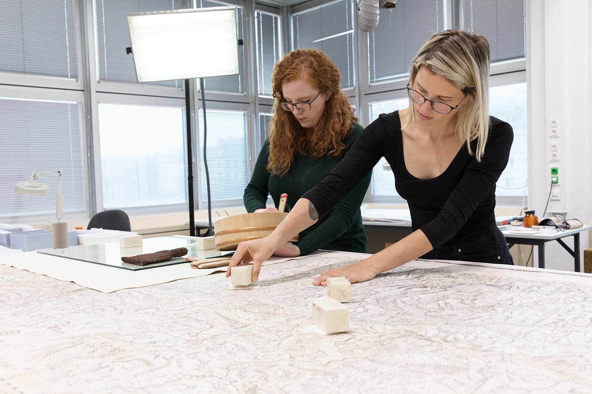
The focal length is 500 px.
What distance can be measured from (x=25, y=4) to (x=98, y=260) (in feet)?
11.4

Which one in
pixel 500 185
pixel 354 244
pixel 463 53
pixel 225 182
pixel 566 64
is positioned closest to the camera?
pixel 463 53

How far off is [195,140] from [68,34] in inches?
57.2

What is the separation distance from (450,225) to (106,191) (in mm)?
3899

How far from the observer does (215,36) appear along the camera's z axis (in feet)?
8.87

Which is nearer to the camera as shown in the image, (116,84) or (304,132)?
(304,132)

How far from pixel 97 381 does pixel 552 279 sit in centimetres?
94

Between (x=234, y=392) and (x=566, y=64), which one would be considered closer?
(x=234, y=392)

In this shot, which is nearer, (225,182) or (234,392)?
(234,392)

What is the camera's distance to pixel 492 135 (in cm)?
134

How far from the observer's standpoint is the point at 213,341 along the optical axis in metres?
0.73

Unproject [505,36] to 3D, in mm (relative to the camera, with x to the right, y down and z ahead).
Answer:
(1819, -1396, 4355)

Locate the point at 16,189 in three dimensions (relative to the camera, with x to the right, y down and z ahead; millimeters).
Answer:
(-1600, -44, 2881)

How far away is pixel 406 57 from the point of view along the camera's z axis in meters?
4.98

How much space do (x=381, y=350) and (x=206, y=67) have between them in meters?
2.33

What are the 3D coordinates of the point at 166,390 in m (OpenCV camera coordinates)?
(-0.15, 0.22, 0.57)

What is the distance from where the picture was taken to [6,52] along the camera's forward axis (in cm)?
398

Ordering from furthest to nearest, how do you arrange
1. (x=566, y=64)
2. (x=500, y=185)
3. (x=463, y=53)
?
(x=500, y=185) > (x=566, y=64) > (x=463, y=53)

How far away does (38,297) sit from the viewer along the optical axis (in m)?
1.07

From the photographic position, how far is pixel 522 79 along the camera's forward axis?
429cm

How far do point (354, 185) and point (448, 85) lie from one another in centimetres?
38

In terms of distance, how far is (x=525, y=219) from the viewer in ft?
10.6

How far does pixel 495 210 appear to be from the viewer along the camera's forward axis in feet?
13.9
